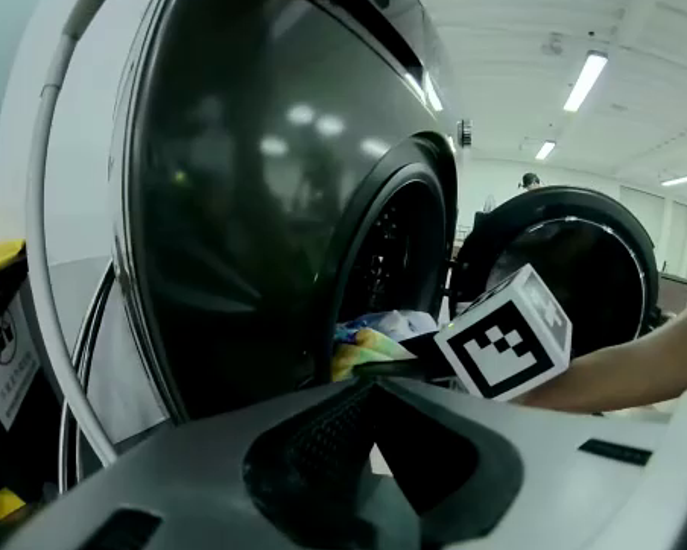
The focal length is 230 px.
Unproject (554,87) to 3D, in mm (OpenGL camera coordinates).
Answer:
(2723, 2505, -1731)

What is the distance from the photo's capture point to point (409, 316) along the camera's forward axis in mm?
463

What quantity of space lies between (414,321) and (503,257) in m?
0.23

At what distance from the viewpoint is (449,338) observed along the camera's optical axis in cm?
15.2

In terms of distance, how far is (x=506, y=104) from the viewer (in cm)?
260.8

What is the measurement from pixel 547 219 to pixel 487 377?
389 mm

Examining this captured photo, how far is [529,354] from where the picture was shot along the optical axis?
0.380ft

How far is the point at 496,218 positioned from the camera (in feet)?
1.32

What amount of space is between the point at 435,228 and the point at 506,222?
5.91 inches

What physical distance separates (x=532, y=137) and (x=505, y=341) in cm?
589.7

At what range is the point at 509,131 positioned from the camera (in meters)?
3.53

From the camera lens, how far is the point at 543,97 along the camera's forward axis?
2051mm

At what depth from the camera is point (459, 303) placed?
1.568 ft

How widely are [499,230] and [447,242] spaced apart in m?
0.11

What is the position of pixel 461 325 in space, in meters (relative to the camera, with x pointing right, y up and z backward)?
(0.081, -0.036, -0.145)

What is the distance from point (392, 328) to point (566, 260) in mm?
378

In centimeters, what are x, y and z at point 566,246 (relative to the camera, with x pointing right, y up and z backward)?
(42.7, 5.0, -32.3)

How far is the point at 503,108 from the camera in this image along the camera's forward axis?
2.77 meters
